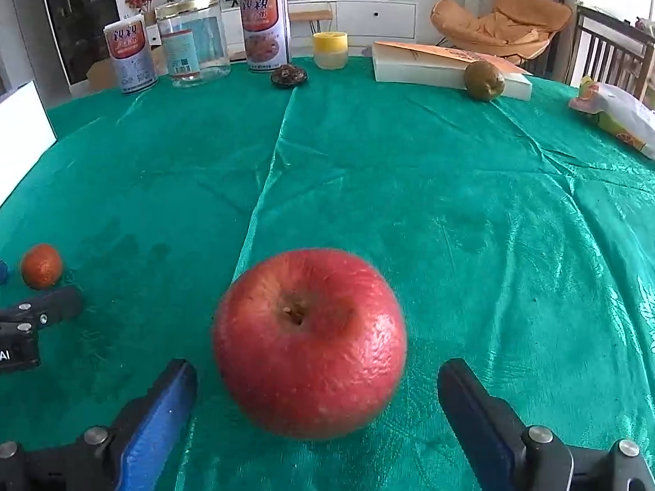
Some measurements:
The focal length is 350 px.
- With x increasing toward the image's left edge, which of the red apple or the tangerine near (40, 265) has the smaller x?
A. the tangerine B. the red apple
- B
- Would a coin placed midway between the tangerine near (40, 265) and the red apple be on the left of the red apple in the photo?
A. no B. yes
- B
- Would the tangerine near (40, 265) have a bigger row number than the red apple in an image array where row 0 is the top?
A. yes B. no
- B
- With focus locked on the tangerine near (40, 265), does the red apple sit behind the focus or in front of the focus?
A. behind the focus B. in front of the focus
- B
